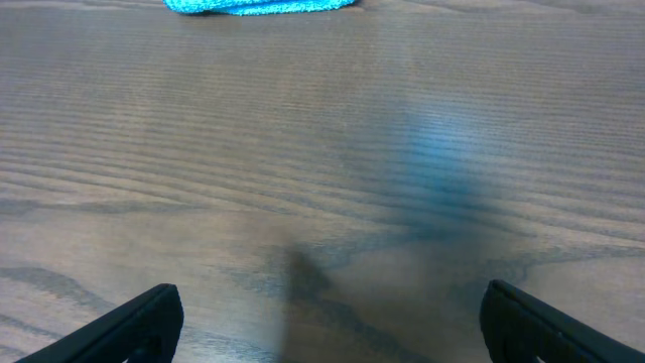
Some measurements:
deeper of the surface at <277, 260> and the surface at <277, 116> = the surface at <277, 116>
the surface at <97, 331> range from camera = 0.066 metres
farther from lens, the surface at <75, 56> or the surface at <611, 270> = the surface at <75, 56>
